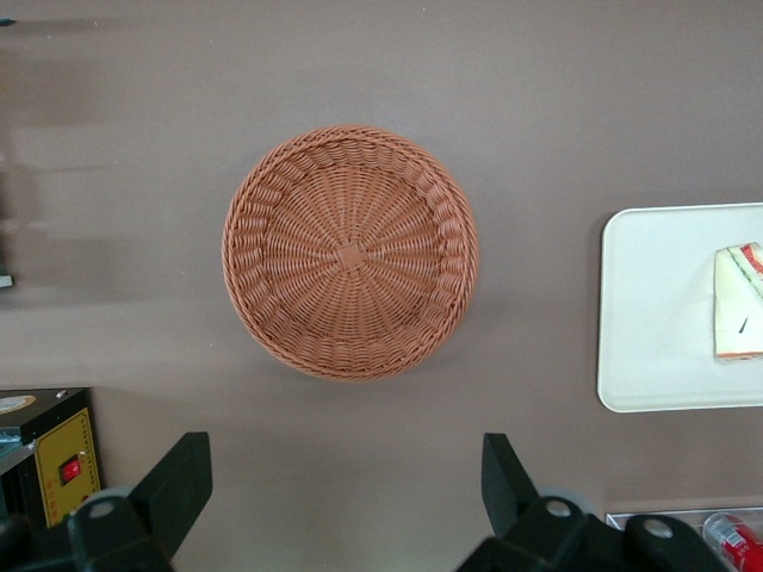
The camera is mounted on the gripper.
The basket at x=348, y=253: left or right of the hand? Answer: left
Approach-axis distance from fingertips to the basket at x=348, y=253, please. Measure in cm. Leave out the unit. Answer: 41.9
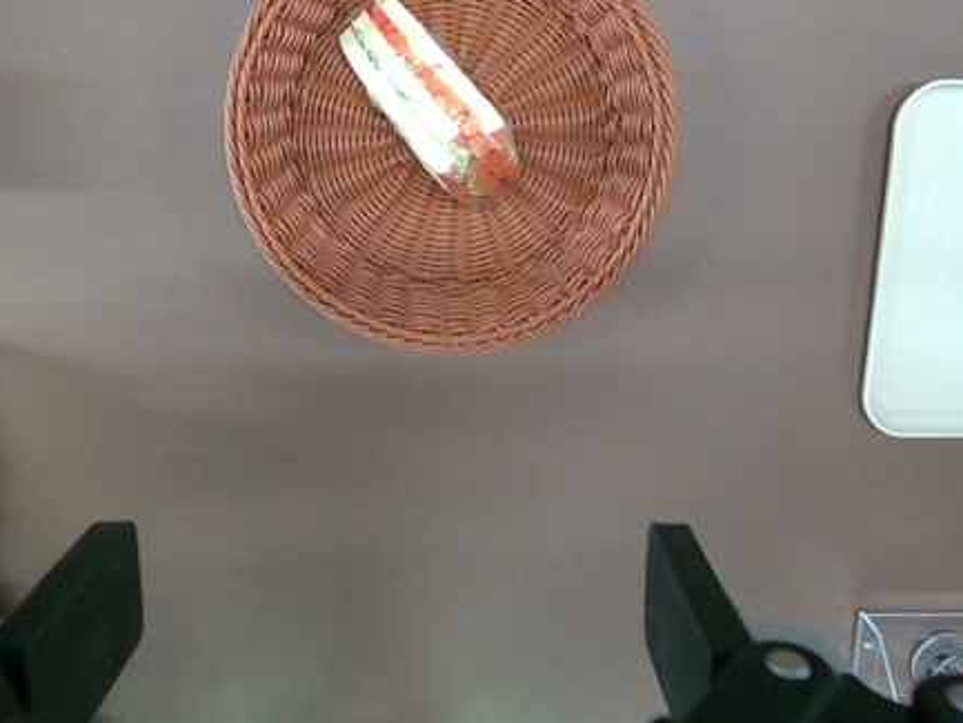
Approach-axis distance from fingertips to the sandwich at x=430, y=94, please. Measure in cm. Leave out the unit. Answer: 36.8
